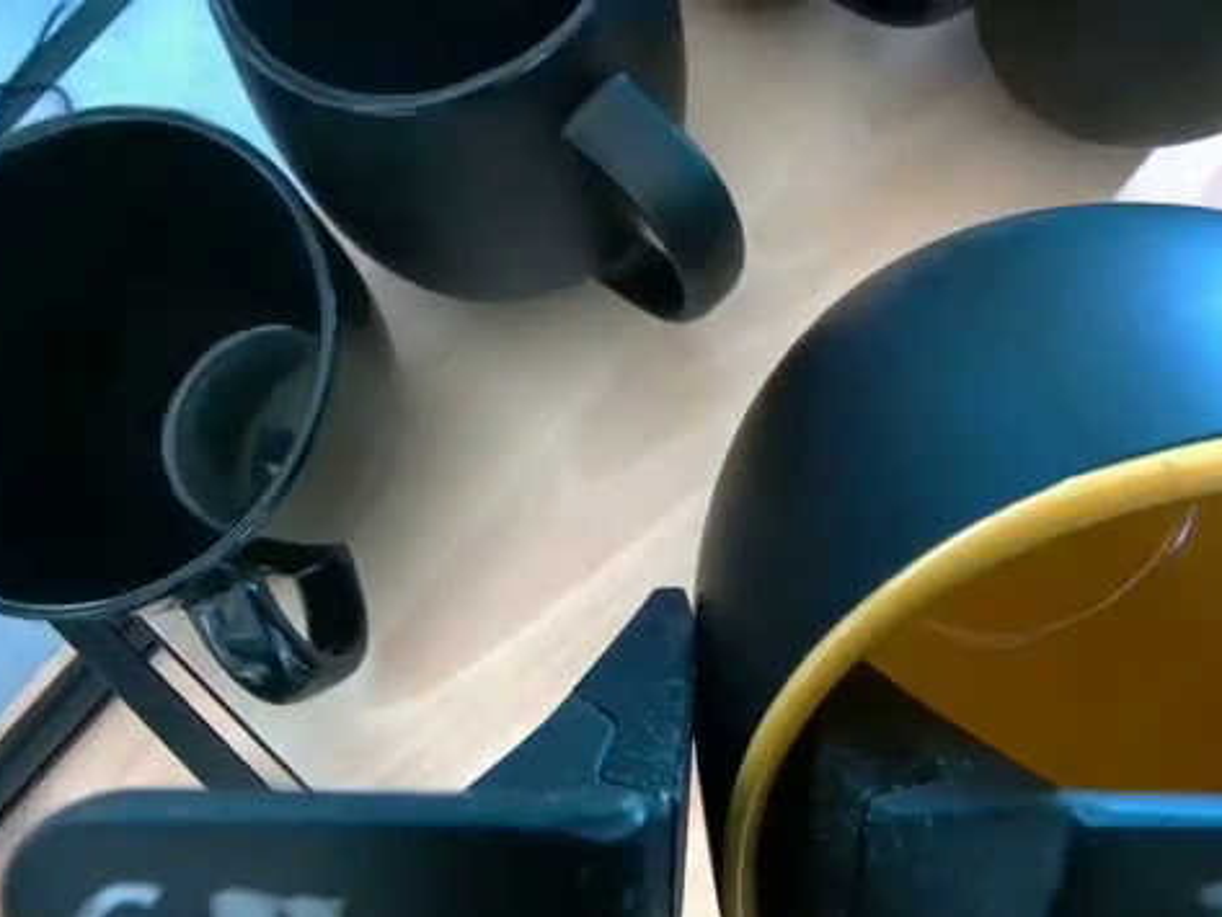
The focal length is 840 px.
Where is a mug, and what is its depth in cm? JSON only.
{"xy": [114, 246], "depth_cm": 20.8}
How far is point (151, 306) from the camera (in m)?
0.228
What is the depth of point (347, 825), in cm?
3.5
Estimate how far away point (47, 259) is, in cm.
20.0
